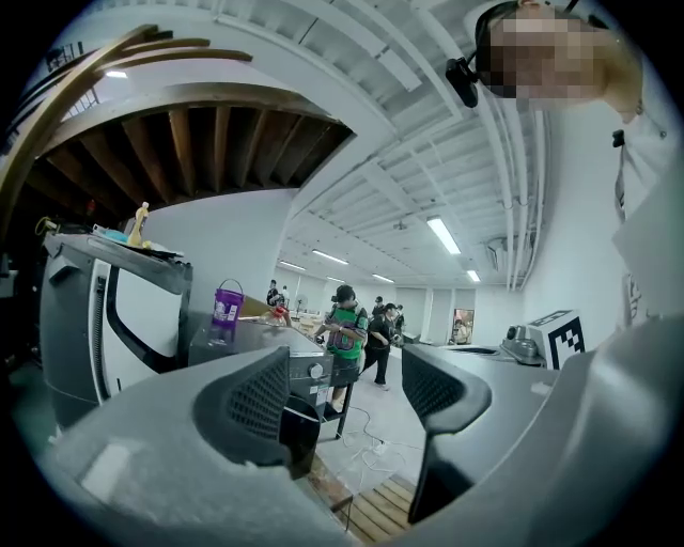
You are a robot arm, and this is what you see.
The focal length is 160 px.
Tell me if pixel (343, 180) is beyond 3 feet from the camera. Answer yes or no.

Yes.

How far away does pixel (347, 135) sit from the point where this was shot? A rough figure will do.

4 feet.

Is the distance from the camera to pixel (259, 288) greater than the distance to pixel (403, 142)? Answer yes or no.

Yes.

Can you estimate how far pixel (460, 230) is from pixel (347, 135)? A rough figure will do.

7 feet.

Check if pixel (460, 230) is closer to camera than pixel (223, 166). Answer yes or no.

No.

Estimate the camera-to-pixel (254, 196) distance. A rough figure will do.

6 feet.

